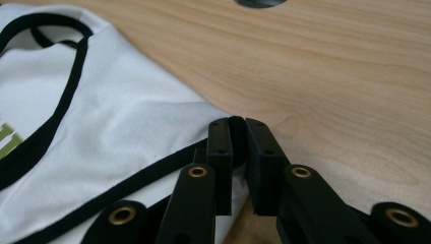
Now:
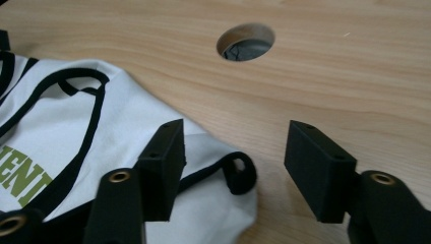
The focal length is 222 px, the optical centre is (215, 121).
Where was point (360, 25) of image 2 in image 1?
out of view
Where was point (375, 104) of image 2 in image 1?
[396, 57]
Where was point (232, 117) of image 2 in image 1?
[248, 62]
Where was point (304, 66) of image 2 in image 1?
[325, 18]
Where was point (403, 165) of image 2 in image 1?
[419, 114]
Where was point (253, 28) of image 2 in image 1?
out of view
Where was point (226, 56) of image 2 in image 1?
[241, 2]
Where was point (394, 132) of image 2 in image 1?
[414, 84]
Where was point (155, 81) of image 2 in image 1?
[162, 23]
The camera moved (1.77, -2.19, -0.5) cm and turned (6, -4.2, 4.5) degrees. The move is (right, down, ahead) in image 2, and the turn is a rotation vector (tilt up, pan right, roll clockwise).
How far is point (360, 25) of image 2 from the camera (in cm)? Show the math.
Match in image 1: out of view, so can't triangulate
Depth ≈ 16.2 cm
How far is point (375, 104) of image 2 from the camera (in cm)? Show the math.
Match in image 1: (396, 57)
Lens distortion: small
Without the rotation = (396, 57) rotated by (-6, 4.2, -4.5) degrees = (414, 63)
Parallax in y = 63 - 104 = -41 px
Pixels from centre = 63 - 121 = -58 px
Depth = (focal length · move down - pixels from centre · move ahead) / parallax = (222 · (-2.19) - (-58) · (-0.5)) / (-41) = (-486.18 - 29) / (-41) = -515.18 / (-41) = 12.6 cm
